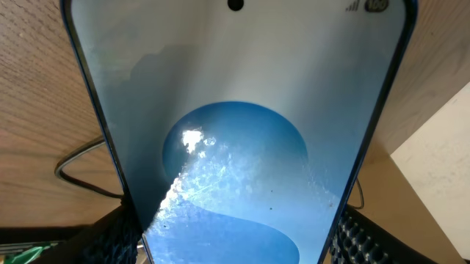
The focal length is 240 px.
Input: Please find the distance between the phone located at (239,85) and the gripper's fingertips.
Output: 2.2 in
